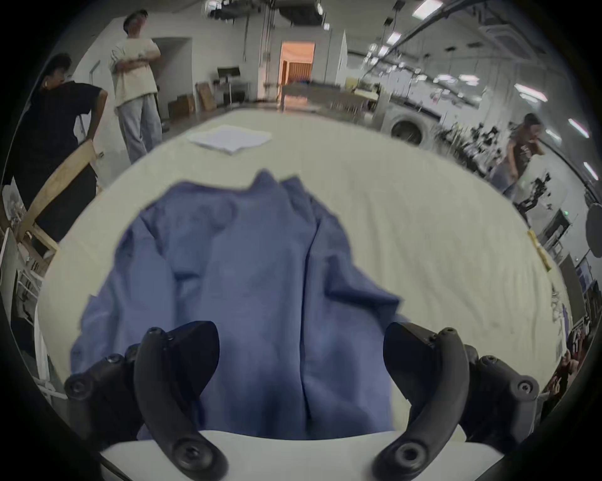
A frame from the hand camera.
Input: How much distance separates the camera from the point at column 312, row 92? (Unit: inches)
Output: I'd estimate 46.9 in.
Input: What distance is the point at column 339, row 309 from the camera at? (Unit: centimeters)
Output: Looks like 15.2 cm.
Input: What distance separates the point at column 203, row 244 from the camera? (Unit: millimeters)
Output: Looks like 179 mm.
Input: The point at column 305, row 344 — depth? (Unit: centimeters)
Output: 13.1 cm or so.
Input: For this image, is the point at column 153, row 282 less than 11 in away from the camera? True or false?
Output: true
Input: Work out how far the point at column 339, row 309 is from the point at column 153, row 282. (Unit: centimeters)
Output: Roughly 19.1 cm.
